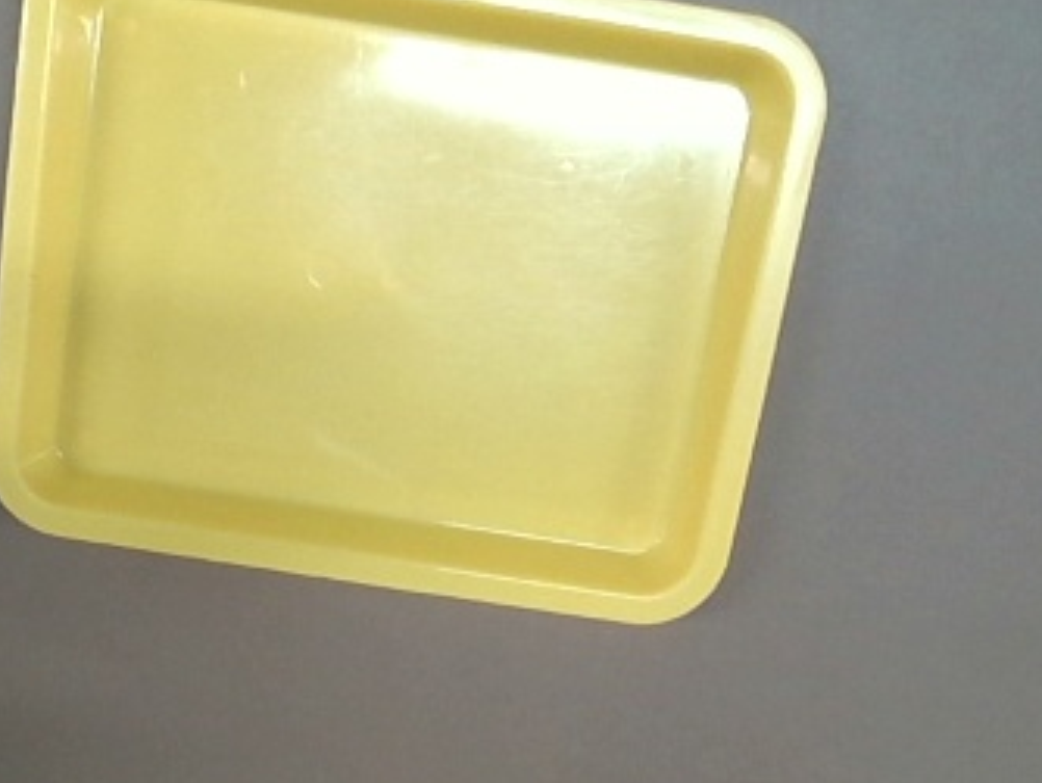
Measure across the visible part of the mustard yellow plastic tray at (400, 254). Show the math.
Actual span ≈ 32.7 cm
Edge pixels: (8, 213), (776, 331)
Span in the image = √((776 - 8)² + (331 - 213)²) = 777 px
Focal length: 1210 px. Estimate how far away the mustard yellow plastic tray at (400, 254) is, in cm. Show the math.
Distance = focal length · actual span / span in the image = 1210 · 32.7 / 777 = 50.9 cm
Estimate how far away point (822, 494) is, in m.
0.550
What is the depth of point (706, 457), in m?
0.533
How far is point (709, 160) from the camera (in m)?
0.522
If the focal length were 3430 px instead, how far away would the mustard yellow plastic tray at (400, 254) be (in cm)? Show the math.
Distance = focal length · actual span / span in the image = 3430 · 32.7 / 777 = 144.4 cm
